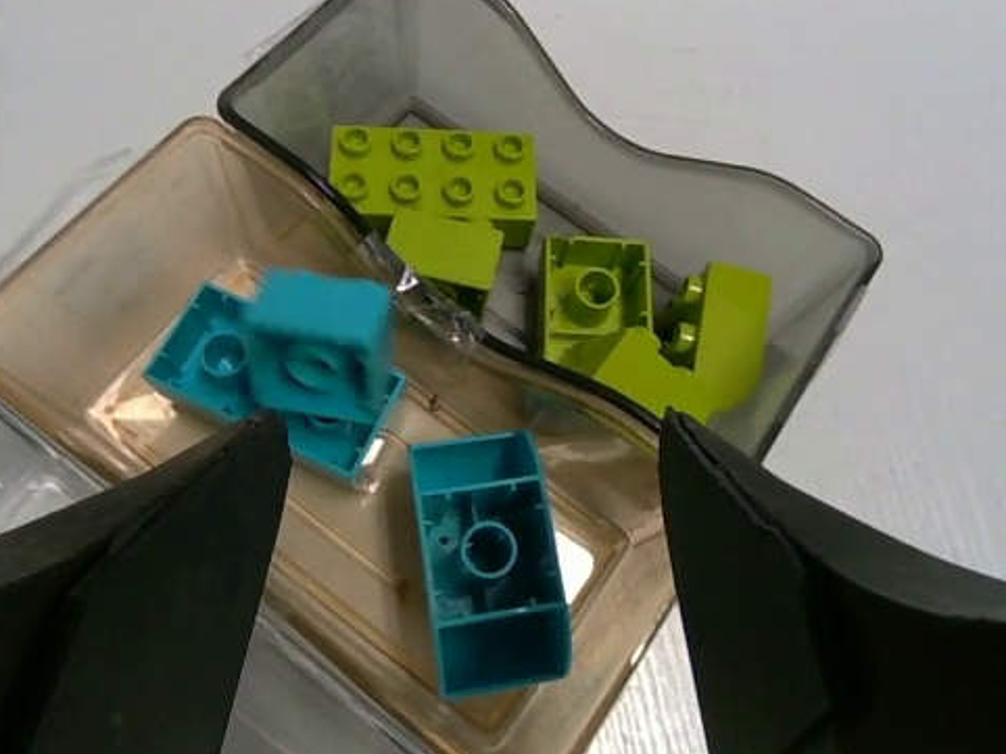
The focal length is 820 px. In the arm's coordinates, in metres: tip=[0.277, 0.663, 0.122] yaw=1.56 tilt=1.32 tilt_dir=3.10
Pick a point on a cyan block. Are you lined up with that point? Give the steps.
Cyan block: pixel (497, 604)
Spot straight below the gripper: (451, 497)
Offset right in the picture ≈ 0.012 m
Offset up in the picture ≈ -0.024 m
Picture right, in the arm's axes = (cos(yaw), sin(yaw)) = (cos(1.56), sin(1.56)) = (0.011, 1.000)
Picture up, in the arm's axes = (-sin(yaw), cos(yaw)) = (-1.000, 0.011)
Move = offset right · picture right + offset up · picture up = 0.012 · (0.011, 1.000) + (-0.024) · (-1.000, 0.011) = (0.024, 0.012) m
Goal = tip + move = (0.277, 0.663) + (0.024, 0.012) = (0.301, 0.675) m
Length of the move = √(0.024² + 0.012²) = 0.027 m
Lined up (within 0.02 m)? 0.027 ≥ 0.02, so no
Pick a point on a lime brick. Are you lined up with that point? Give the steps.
Lime brick: pixel (451, 253)
Spot straight below the gripper: (451, 497)
Offset right in the picture ≈ -0.002 m
Offset up in the picture ≈ 0.069 m
Picture right, in the arm's axes = (cos(yaw), sin(yaw)) = (cos(1.56), sin(1.56)) = (0.011, 1.000)
Picture up, in the arm's axes = (-sin(yaw), cos(yaw)) = (-1.000, 0.011)
Move = offset right · picture right + offset up · picture up = -0.002 · (0.011, 1.000) + 0.069 · (-1.000, 0.011) = (-0.069, -0.001) m
Goal = tip + move = (0.277, 0.663) + (-0.069, -0.001) = (0.208, 0.662) m
Length of the move = √((-0.069)² + (-0.001)²) = 0.069 m
Lined up (within 0.02 m)? 0.069 ≥ 0.02, so no
